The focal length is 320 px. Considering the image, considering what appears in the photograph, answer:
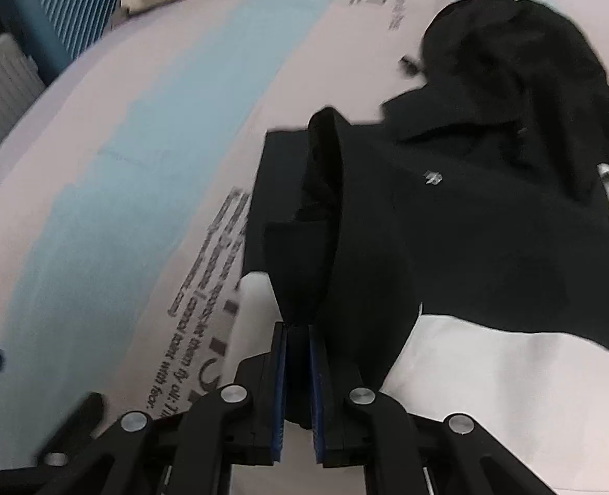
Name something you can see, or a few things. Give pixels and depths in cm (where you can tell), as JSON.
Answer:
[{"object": "white garment", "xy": [525, 383]}, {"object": "black garment", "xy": [489, 186], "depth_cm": 16.1}]

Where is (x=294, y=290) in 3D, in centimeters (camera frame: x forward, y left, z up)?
(12.9, 0.4, -1.7)

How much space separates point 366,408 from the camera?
0.07 m

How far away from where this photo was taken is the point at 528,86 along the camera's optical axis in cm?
20.5

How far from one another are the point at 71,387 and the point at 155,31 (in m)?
0.49

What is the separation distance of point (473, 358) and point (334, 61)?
11.42 inches

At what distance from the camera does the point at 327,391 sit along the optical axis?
79 mm

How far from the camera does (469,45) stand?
25.7 centimetres

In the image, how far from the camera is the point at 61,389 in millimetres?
143

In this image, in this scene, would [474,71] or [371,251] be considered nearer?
[371,251]

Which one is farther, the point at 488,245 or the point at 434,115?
the point at 434,115

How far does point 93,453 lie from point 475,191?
0.658ft

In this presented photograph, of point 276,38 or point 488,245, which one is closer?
point 488,245

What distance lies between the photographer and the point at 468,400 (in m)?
0.13

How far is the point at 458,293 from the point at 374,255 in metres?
0.06

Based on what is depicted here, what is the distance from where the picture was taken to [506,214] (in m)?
0.15

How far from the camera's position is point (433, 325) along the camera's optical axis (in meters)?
0.15

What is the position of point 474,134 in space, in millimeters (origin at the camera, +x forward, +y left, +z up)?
(191, -121, 81)
